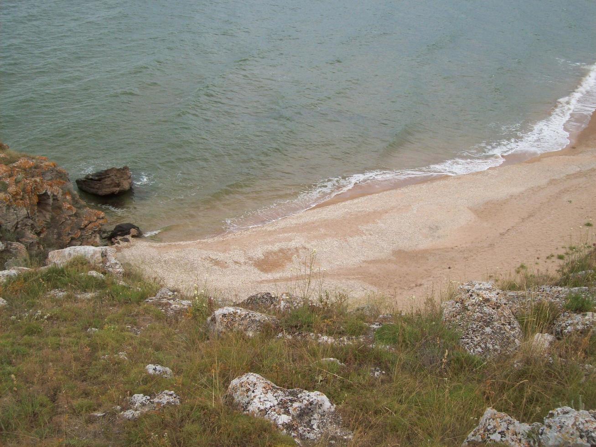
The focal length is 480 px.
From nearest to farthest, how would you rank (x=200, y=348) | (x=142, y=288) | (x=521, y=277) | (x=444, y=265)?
(x=200, y=348) → (x=142, y=288) → (x=521, y=277) → (x=444, y=265)

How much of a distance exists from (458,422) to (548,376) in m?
1.45

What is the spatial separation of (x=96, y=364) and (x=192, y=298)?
10.9ft

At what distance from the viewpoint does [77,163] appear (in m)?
20.5

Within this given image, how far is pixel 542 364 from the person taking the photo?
591cm

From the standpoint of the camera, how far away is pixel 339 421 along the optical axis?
5.30 meters

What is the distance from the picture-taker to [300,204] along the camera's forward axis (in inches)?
782

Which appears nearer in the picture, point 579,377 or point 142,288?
point 579,377

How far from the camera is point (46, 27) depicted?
106ft

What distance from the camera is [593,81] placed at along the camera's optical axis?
1362 inches

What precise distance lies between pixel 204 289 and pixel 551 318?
20.3ft

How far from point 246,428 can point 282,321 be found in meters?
2.55

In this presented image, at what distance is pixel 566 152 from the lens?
24.7 metres

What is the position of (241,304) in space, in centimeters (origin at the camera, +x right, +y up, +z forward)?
(-104, -149, 883)

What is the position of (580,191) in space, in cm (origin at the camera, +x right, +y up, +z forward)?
(1142, 128, 1944)

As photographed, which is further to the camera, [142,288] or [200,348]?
[142,288]

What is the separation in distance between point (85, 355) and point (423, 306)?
791 cm

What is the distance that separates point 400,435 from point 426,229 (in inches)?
518

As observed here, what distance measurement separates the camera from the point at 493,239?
1645cm

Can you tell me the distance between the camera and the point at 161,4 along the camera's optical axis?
39.7 m

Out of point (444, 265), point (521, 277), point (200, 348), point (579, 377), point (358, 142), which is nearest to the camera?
point (579, 377)

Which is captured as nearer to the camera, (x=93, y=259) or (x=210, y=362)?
(x=210, y=362)

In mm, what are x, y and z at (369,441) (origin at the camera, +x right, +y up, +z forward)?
(744, -2279, 5035)
